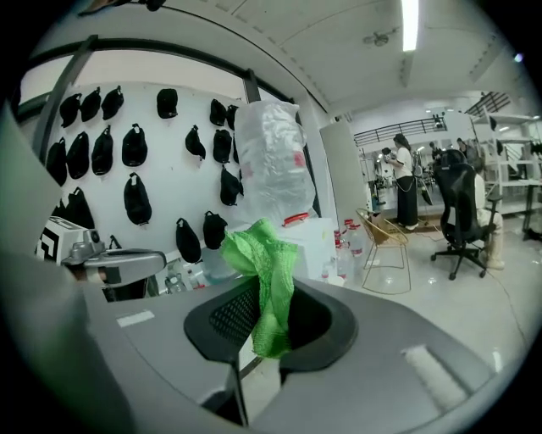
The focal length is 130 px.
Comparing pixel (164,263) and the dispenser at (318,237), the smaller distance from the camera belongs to pixel (164,263).
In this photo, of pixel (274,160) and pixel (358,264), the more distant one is pixel (358,264).
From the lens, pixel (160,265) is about thirteen centimetres away.
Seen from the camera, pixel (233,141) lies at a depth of ninety-four centimetres.
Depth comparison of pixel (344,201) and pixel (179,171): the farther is pixel (344,201).
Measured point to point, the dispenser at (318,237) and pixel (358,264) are one hundred twenty-eight centimetres apart.
